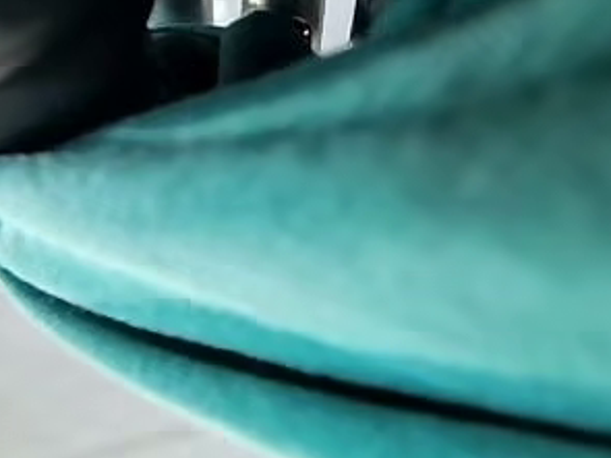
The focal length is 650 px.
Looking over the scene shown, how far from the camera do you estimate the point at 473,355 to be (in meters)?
0.060

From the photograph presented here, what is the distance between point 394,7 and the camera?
0.063 m

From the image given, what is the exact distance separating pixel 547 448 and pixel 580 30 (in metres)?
0.035

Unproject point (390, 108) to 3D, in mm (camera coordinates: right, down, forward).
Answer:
(7, -10, 57)

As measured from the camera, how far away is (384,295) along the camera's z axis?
0.061 meters

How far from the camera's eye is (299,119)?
0.199 ft

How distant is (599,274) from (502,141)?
0.039ft

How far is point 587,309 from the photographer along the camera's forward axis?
5.3cm

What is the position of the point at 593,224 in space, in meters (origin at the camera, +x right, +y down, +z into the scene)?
(0.021, 0.000, 0.051)

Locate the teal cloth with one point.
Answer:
(568, 208)

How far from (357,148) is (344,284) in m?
0.013

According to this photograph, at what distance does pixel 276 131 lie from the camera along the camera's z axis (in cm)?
6.2

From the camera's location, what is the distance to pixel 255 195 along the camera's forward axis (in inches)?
2.42

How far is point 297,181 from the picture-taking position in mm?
60
